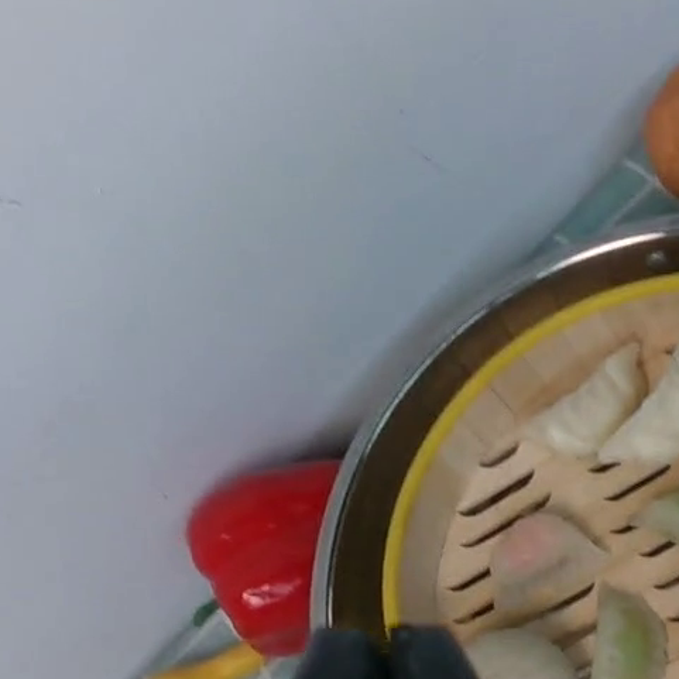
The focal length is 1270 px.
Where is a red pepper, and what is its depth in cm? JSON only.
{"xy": [259, 515], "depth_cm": 52.8}
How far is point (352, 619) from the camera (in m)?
0.48
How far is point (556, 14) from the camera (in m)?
0.51
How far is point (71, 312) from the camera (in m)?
0.44
